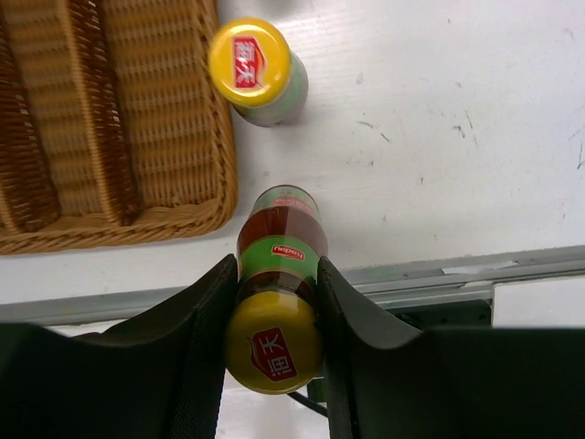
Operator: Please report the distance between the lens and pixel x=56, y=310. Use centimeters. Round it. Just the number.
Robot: 38
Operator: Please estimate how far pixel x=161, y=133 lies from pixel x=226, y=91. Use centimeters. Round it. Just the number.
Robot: 21
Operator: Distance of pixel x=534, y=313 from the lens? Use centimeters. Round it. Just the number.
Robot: 37
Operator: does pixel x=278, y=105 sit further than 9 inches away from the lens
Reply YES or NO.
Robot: NO
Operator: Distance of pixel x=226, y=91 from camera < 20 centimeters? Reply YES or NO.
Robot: YES
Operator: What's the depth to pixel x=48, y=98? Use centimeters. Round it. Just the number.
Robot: 31
